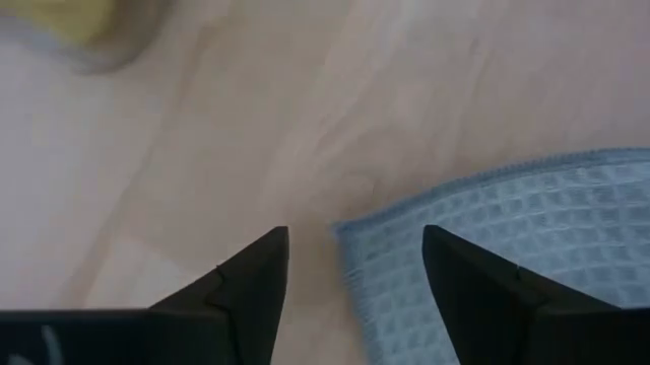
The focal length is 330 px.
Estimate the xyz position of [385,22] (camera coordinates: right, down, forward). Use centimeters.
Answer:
(2.2, -6.3, 12.7)

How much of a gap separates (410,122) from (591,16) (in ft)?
0.245

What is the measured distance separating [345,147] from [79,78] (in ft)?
0.394

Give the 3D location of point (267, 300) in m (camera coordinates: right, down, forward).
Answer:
(-0.014, 0.028, 0.079)

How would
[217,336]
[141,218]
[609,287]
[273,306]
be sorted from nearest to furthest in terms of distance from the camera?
[217,336] → [273,306] → [609,287] → [141,218]

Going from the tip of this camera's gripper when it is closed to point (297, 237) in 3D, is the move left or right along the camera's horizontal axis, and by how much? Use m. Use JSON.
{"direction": "left", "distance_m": 0.022}

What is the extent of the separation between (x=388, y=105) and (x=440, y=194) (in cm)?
3.9

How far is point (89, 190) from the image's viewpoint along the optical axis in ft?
0.457

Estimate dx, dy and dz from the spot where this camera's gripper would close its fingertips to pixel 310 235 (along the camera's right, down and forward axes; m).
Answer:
(-0.017, 0.000, 0.018)

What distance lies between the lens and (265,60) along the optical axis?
13.2cm

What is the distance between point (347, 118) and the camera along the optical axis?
0.127 m

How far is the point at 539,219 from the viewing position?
0.376 ft

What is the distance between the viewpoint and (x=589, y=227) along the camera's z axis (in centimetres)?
11.2

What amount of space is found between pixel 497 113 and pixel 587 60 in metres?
0.037

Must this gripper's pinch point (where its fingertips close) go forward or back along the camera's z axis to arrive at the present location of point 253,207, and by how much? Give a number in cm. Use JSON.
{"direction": "forward", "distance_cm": 2.1}

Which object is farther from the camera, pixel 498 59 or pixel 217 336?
pixel 498 59

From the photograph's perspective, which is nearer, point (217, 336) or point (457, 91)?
point (217, 336)

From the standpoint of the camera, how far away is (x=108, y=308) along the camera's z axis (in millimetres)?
136

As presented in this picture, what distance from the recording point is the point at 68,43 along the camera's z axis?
0.465ft

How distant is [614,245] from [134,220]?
0.181m

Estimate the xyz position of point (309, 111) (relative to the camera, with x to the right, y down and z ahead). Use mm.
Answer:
(-7, -29, 129)

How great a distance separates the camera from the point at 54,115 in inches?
5.60

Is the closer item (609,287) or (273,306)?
(273,306)

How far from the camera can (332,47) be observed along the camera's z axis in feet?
0.423

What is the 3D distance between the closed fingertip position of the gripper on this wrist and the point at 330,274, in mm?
24

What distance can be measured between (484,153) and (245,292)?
99 millimetres

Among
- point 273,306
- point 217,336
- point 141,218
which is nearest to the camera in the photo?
point 217,336
